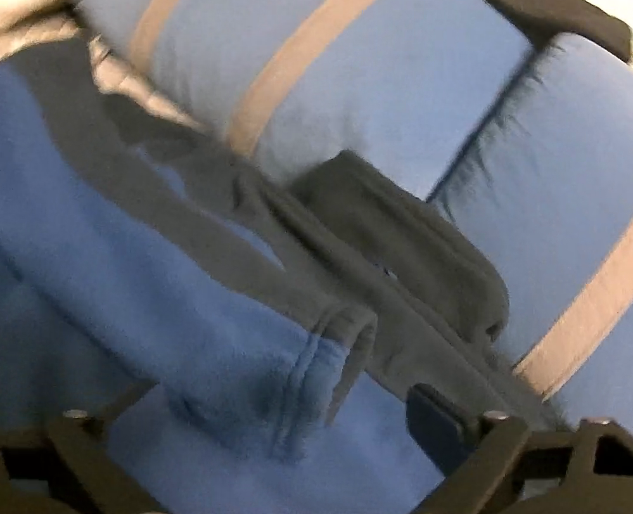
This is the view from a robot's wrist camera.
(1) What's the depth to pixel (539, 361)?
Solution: Around 37.5cm
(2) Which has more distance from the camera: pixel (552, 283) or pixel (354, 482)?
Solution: Pixel (552, 283)
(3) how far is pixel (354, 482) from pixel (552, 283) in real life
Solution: Around 25.5cm
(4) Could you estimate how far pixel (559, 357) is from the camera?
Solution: Around 36.6cm
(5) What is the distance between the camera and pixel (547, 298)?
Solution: Around 37.2cm
